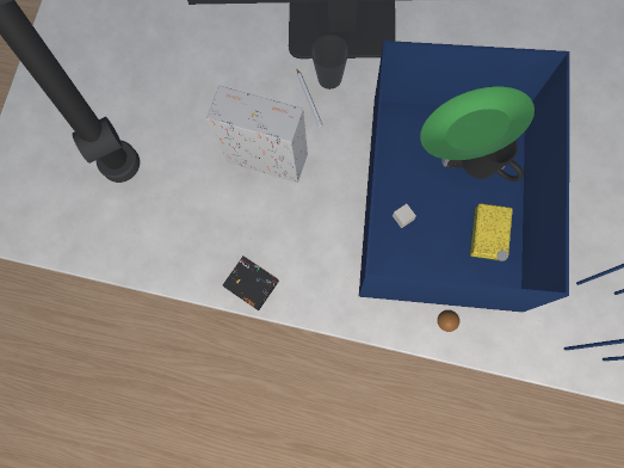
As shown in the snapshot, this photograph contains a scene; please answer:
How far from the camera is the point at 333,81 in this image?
1.200 metres

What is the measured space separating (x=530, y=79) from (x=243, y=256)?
0.604 metres

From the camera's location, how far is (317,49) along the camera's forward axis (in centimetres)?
117.0

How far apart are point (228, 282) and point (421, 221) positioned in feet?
1.261

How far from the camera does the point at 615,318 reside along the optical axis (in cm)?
111.4

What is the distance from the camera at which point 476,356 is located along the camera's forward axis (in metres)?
1.105

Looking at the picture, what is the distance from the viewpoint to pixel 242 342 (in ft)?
6.649

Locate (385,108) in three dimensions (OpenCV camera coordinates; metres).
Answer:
(0.148, -0.252, 1.221)

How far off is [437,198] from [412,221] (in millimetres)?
66

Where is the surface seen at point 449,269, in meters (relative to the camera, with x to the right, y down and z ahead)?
(0.256, 0.066, 1.140)

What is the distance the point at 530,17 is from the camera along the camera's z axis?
4.137ft

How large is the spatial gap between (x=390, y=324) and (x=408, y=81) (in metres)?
0.450

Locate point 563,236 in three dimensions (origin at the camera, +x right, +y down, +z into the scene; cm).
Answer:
(38.4, 0.5, 93.9)

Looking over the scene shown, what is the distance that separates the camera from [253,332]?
80.04 inches

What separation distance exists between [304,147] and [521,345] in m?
0.537

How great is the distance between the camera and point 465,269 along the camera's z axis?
1140mm

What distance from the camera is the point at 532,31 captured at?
1253 millimetres
